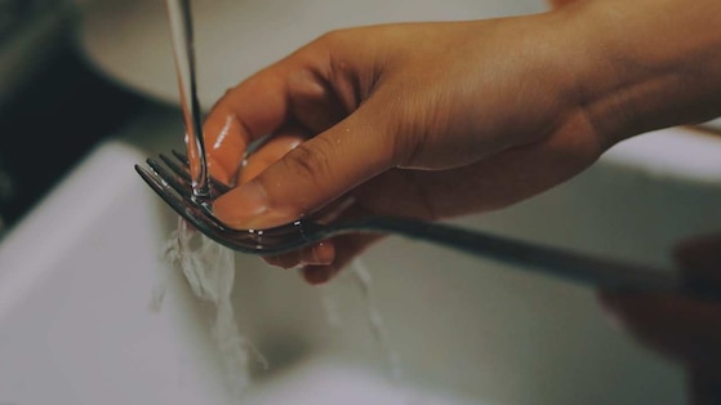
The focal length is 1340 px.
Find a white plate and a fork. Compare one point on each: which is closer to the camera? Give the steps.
White plate: at (292, 4), depth ≈ 67.6 cm
Fork: at (418, 230), depth ≈ 45.5 cm
Compare the depths: 45.5 < 67.6
Closer to the camera: fork
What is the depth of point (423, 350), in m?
0.659
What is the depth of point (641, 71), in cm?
49.1
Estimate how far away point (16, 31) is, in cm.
67.3
